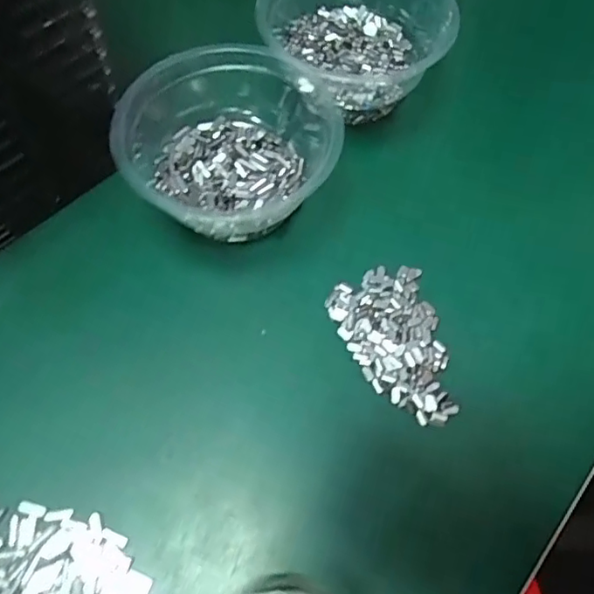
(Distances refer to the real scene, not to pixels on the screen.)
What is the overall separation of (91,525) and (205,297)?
128 mm

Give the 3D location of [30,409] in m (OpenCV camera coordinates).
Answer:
(-0.144, 0.061, 0.312)

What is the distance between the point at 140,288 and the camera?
0.32 meters

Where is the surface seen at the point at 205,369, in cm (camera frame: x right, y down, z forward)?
(-5.1, 4.0, 32.2)

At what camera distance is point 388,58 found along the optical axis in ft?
1.18

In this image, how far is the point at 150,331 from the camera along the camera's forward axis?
1.055 ft

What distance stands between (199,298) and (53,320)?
82mm

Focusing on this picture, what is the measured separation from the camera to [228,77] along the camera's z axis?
31.3 centimetres

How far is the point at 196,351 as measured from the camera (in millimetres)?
323

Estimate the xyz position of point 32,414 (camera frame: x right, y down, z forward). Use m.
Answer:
(-0.143, 0.064, 0.312)

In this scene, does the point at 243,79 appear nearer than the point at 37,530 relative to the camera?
No

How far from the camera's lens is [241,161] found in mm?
324

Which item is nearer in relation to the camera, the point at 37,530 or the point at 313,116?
the point at 37,530

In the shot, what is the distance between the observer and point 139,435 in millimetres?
317

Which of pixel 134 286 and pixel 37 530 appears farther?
pixel 134 286

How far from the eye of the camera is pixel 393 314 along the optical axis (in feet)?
0.97

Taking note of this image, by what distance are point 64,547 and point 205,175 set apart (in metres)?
0.20

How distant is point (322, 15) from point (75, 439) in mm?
296

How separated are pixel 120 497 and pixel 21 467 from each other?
55 millimetres

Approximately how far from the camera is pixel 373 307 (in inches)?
11.71

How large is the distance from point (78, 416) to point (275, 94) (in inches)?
8.17
